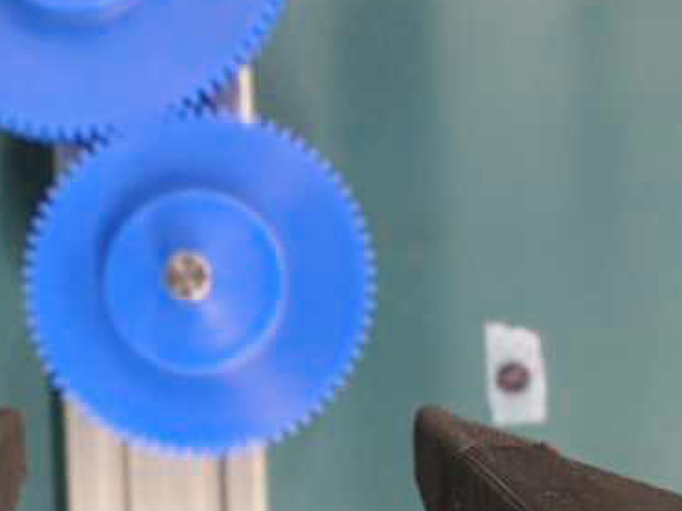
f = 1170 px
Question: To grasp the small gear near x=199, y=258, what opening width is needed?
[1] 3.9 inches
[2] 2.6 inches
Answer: 1

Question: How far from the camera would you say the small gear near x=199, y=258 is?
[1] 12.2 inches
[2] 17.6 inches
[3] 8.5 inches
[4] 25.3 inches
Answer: 1

